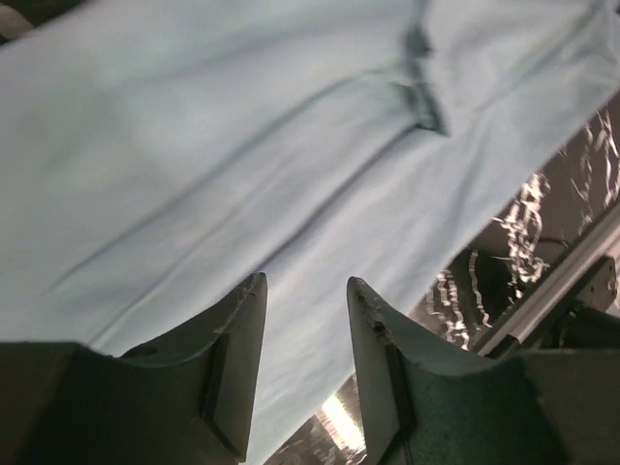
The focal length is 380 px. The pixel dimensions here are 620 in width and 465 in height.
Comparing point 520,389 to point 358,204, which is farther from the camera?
point 358,204

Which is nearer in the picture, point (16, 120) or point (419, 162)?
point (16, 120)

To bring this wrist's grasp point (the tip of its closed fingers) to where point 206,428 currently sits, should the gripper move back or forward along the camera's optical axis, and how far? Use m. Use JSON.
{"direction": "back", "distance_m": 0.083}

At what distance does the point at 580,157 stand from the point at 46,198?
446 millimetres

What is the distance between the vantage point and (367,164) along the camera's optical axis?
0.815 feet

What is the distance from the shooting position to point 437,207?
289mm

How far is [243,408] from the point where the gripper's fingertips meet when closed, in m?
0.058

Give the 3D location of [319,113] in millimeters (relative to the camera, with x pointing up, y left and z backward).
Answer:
(70, -4, -218)

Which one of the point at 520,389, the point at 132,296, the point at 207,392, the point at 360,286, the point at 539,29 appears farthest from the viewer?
the point at 539,29

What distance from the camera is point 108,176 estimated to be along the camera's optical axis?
0.575 ft

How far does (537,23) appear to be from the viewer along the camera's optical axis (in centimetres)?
29.1

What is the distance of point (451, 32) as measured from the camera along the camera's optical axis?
24.7cm

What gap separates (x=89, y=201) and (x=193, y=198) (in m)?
0.047

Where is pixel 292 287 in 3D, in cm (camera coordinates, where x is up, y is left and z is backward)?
(-3.2, 1.2, -23.6)

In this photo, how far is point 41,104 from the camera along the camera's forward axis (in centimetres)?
15.8

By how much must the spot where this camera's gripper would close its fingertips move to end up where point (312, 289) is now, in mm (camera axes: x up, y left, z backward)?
(-15, -3, -94)

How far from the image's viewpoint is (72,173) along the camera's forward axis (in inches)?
6.63

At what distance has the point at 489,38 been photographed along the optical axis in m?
0.267

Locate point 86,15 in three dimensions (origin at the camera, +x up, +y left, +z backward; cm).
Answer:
(9.4, 9.6, -16.0)

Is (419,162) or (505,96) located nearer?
(419,162)

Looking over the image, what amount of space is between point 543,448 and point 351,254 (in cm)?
22.3

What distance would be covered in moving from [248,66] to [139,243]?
0.346ft

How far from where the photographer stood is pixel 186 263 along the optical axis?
0.659ft

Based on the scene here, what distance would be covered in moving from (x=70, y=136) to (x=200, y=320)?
12.4 cm

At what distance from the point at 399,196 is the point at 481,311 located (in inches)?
6.22

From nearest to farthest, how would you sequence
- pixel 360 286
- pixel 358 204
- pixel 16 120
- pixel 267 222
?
1. pixel 360 286
2. pixel 16 120
3. pixel 267 222
4. pixel 358 204

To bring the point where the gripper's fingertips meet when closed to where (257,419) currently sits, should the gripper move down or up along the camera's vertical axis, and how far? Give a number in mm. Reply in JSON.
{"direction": "down", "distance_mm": 102}
